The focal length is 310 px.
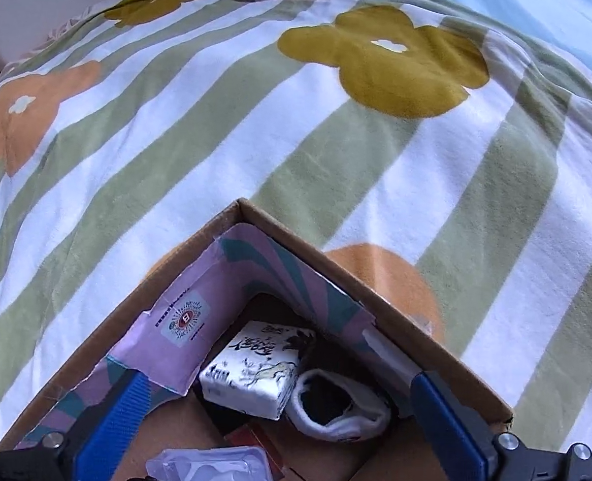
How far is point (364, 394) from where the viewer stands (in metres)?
0.153

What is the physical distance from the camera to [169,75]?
0.325m

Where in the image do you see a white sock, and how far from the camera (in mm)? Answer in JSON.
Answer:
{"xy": [338, 411], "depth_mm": 153}

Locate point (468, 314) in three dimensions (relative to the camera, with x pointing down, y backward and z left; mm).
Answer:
(49, -196, -125)

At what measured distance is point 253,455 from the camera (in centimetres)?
14.2

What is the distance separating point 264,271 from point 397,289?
93 mm

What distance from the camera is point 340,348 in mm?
184

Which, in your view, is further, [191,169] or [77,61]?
[77,61]

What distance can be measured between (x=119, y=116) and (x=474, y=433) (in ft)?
1.353

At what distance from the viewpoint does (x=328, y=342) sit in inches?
7.47

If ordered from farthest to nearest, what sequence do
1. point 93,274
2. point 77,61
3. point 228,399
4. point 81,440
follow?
1. point 77,61
2. point 93,274
3. point 228,399
4. point 81,440

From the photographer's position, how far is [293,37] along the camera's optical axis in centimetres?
33.3

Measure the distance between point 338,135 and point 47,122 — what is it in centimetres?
36.2

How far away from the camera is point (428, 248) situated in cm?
21.8

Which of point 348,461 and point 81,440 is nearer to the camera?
point 81,440

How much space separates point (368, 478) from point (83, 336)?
0.232m

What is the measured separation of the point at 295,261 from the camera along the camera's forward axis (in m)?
0.139

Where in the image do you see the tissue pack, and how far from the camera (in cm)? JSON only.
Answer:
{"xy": [256, 371], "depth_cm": 15.7}

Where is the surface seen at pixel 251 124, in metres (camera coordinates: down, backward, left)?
(-0.108, -0.273, 0.040)
